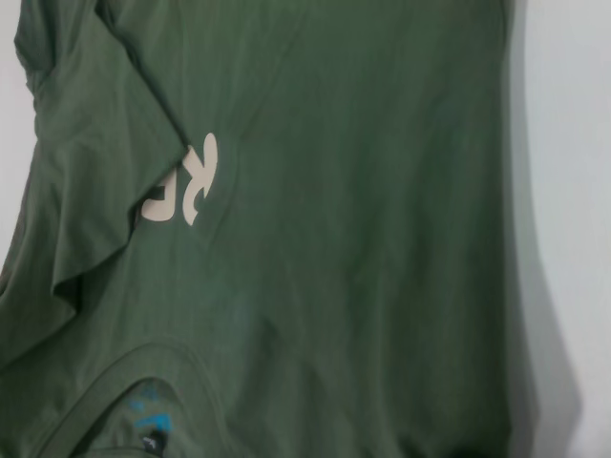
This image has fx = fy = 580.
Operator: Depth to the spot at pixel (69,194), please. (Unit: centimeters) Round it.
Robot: Estimated at 41 cm.
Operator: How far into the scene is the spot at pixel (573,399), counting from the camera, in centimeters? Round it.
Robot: 18 cm, roughly.
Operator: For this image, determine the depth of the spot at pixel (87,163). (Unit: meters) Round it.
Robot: The spot at pixel (87,163) sits about 0.42 m away.
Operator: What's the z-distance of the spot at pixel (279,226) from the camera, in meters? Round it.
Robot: Looks like 0.27 m.
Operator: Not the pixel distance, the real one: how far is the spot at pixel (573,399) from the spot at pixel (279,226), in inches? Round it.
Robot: Looks like 6 in.
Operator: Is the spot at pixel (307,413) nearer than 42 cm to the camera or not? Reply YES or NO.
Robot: YES
